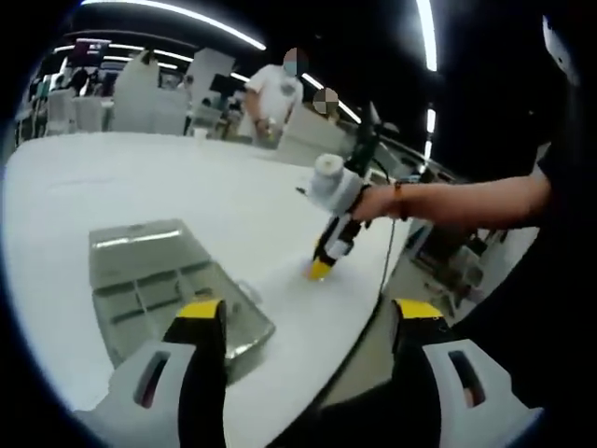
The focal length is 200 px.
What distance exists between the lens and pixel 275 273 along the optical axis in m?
0.313

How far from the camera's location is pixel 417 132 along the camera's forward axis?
4.228m

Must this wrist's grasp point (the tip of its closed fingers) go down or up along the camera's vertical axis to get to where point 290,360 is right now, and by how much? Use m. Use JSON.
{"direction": "down", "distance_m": 0.115}

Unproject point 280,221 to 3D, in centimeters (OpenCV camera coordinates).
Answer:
(-6.4, 1.1, 48.1)

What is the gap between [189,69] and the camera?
3.030 meters

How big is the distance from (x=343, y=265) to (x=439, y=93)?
391.6cm

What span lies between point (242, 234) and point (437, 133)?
528.0 centimetres

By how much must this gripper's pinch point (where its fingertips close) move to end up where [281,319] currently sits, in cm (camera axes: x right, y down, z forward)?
(-3.1, 8.5, 11.2)

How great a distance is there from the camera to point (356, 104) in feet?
14.676

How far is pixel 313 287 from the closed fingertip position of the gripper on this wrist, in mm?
206

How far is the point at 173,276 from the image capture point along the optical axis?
0.178 m

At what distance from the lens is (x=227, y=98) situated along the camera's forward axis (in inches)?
130.52

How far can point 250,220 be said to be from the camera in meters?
0.428

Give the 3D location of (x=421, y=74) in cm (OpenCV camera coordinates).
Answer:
(195.9, -244.1, 229.5)

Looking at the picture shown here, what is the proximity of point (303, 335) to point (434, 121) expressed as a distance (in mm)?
4989

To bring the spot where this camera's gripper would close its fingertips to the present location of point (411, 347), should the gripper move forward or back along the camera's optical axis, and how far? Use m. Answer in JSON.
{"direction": "back", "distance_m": 0.065}

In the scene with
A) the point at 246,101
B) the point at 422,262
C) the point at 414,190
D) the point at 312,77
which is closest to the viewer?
the point at 414,190

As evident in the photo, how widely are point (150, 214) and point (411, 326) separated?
0.410m

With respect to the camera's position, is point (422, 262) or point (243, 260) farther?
point (422, 262)

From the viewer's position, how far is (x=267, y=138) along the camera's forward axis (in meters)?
1.425

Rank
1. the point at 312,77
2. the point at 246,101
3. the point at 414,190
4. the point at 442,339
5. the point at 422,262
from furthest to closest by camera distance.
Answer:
the point at 312,77, the point at 422,262, the point at 246,101, the point at 414,190, the point at 442,339

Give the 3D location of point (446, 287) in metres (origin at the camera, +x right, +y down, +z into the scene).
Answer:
(1.873, 0.949, 2.046)

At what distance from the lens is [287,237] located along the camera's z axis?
0.429 m

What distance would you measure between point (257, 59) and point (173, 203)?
5014 mm

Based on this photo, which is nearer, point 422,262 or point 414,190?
point 414,190

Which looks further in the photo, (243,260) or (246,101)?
(246,101)

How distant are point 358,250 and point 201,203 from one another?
0.407m
